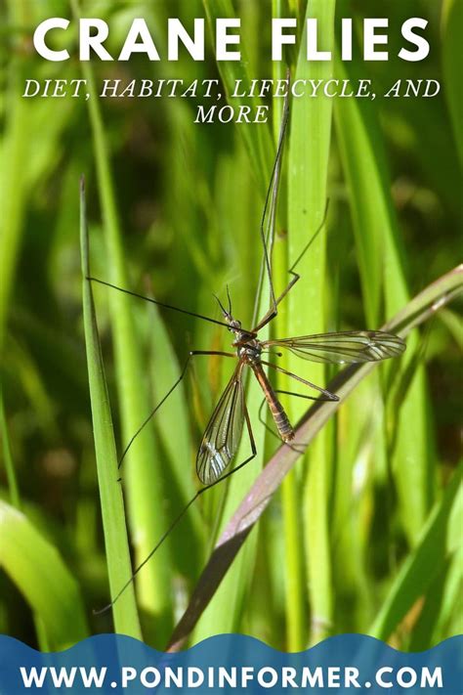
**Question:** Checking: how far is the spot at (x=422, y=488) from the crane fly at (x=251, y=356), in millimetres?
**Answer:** about 39 millimeters

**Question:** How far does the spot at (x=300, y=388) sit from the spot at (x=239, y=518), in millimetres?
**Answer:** about 25 millimeters

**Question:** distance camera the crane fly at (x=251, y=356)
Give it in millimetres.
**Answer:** about 159 millimeters

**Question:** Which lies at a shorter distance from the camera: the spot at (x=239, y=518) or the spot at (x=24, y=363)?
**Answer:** the spot at (x=239, y=518)

